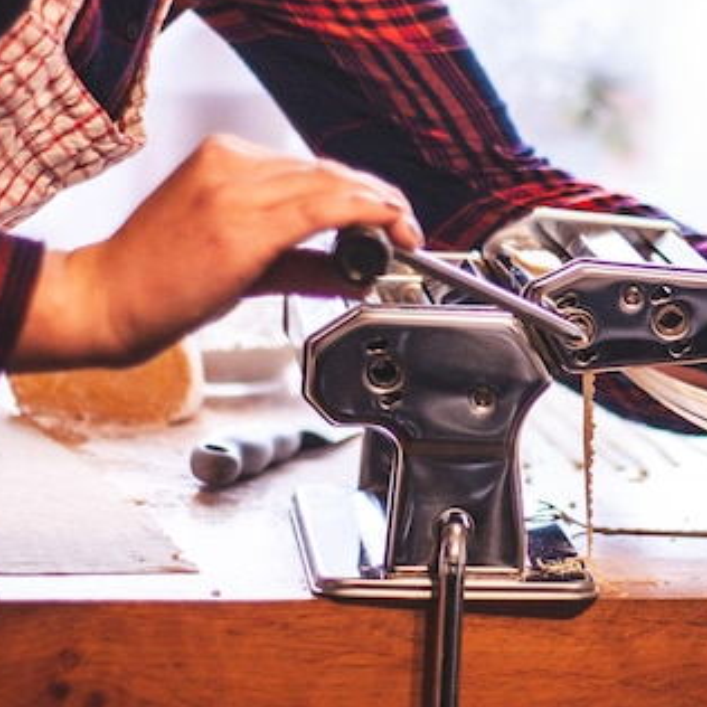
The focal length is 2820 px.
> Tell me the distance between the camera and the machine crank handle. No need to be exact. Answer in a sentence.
The distance between the camera and the machine crank handle comes out to 1.3 metres.
